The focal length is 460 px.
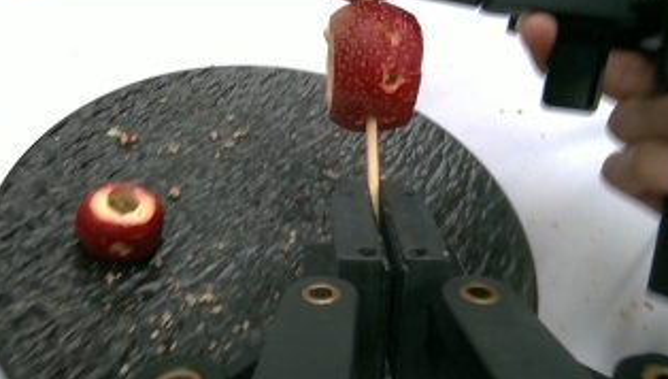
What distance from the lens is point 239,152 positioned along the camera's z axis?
0.730 ft

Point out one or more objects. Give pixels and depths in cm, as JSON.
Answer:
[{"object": "loose slice", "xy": [122, 220], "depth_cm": 15.7}]

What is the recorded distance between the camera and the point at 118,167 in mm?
195

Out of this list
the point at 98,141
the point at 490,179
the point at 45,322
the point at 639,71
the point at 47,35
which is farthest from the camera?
the point at 47,35

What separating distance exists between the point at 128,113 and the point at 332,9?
9.02 inches

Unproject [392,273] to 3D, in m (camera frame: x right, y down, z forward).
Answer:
(0.010, 0.014, 0.078)

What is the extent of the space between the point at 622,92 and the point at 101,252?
7.60 inches

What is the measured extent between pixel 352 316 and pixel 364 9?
55 millimetres

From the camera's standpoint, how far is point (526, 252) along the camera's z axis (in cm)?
19.3

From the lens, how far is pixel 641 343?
0.649 ft

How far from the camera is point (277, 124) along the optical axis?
0.787ft

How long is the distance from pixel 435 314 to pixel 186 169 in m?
0.16

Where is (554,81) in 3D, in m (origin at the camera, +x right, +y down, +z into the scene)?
(0.082, -0.040, 0.174)

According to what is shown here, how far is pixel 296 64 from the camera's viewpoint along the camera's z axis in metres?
0.31

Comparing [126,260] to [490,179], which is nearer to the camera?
[126,260]

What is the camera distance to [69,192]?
17.7cm

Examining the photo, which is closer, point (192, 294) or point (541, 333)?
point (541, 333)

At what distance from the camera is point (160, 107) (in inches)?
8.81
